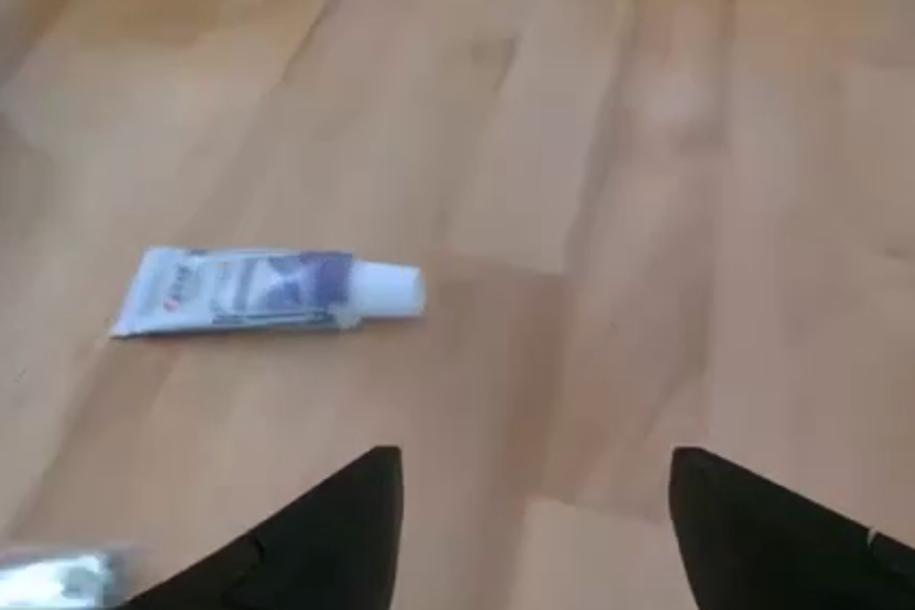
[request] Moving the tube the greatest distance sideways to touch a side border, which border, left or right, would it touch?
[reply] Right.
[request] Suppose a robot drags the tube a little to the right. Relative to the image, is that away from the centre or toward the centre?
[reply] Toward the centre.
